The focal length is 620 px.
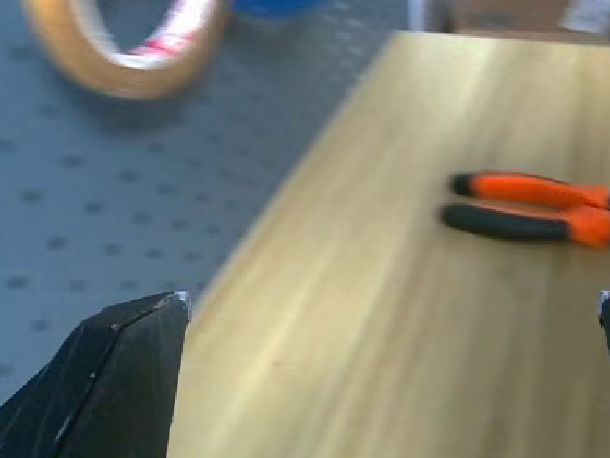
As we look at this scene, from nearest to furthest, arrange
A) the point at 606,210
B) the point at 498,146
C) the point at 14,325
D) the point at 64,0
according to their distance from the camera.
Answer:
the point at 64,0
the point at 14,325
the point at 606,210
the point at 498,146

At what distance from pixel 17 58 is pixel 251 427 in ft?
0.629

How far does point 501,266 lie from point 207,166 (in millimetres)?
181

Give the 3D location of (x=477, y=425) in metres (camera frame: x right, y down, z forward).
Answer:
(0.083, 0.095, 0.286)

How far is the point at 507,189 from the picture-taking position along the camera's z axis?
1.315 feet

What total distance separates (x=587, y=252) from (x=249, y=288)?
0.204 metres

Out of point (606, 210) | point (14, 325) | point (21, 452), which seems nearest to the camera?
point (21, 452)

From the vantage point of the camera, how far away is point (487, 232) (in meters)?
0.378

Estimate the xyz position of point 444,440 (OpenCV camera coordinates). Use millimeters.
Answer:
(66, 100, 283)

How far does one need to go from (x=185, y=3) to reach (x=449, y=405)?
222mm

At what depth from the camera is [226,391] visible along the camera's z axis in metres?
0.321

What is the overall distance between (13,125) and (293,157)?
0.779ft

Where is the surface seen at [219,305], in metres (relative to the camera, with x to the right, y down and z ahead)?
(-0.050, 0.046, 0.367)

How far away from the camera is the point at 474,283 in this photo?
35.4cm

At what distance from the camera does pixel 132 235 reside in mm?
305

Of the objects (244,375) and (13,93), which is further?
(244,375)

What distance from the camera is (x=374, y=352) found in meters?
0.327

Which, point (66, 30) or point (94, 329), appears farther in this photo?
point (66, 30)

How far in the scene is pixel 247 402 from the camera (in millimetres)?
315

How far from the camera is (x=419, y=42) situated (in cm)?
58.7

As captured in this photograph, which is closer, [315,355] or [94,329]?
[94,329]

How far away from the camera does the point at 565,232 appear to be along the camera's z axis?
14.23 inches
